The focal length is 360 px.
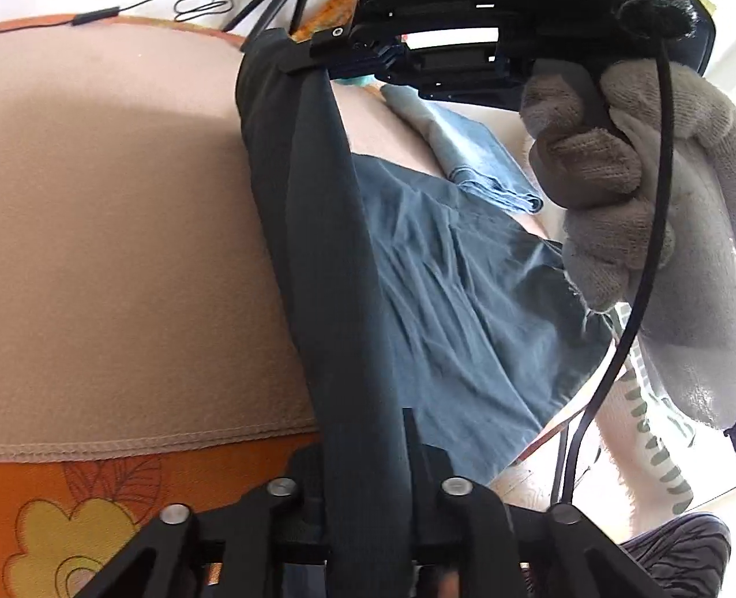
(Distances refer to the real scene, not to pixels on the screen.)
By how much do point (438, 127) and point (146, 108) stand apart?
15.53 inches

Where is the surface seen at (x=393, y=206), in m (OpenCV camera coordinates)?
(0.018, -0.067, 0.248)

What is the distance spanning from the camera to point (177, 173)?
18.6 centimetres

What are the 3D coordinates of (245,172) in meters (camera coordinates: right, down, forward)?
(-0.083, -0.087, 0.222)

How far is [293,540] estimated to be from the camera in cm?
6.2

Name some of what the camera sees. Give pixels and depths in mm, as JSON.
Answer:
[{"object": "pants", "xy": [438, 267], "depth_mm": 255}, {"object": "knitted glove", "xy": [639, 175], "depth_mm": 75}]

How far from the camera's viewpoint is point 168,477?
0.100 meters

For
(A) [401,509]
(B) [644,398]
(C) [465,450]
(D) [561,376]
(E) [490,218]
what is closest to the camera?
(A) [401,509]

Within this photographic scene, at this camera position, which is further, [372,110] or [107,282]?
[372,110]

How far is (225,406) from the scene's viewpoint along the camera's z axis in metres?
0.126

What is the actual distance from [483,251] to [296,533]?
0.289 metres

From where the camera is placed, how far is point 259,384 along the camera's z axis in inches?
5.56

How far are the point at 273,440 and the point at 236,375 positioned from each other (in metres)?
0.031

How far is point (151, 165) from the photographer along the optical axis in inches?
6.97

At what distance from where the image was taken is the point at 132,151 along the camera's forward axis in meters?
0.175

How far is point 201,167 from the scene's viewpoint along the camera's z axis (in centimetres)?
20.1

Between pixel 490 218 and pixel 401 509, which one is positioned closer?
pixel 401 509

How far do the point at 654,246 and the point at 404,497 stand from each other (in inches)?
3.71
